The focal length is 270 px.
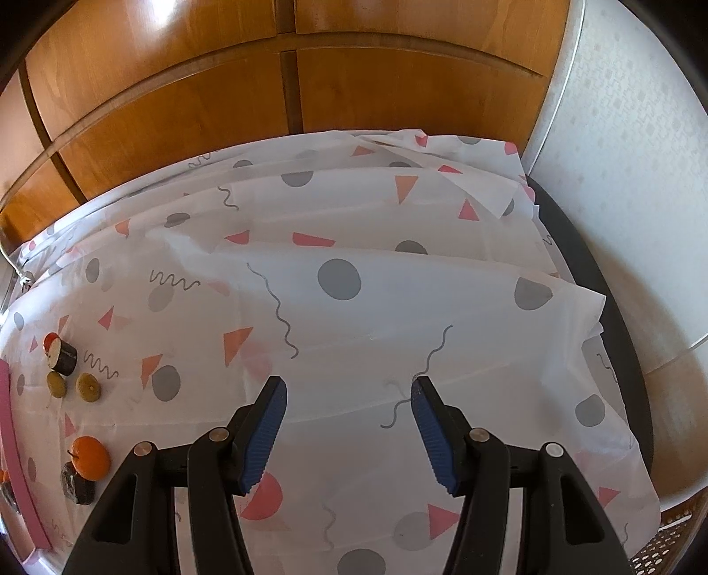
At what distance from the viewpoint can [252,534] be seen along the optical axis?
126 mm

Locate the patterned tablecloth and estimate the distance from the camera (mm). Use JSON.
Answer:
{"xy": [354, 288], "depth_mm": 187}

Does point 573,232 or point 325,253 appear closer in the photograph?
point 325,253

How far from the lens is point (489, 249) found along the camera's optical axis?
0.784ft

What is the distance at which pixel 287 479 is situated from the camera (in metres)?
0.148

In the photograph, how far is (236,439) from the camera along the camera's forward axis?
74 millimetres

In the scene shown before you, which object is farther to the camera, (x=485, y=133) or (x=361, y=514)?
(x=485, y=133)

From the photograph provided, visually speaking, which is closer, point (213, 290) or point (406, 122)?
point (213, 290)

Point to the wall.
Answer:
(620, 177)

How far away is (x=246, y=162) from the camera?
0.291 meters

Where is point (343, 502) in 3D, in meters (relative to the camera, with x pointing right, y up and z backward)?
(-0.003, -0.124, -0.142)

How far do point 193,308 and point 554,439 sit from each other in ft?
1.052

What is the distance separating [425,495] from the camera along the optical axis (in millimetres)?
143

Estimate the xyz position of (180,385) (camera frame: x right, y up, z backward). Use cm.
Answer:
(-13.0, -5.9, -17.6)

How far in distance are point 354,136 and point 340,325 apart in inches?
10.06

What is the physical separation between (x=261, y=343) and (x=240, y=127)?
28.3cm

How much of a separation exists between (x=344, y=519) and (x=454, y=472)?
0.390ft

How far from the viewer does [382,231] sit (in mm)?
242

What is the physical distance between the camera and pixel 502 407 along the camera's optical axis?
6.60 inches
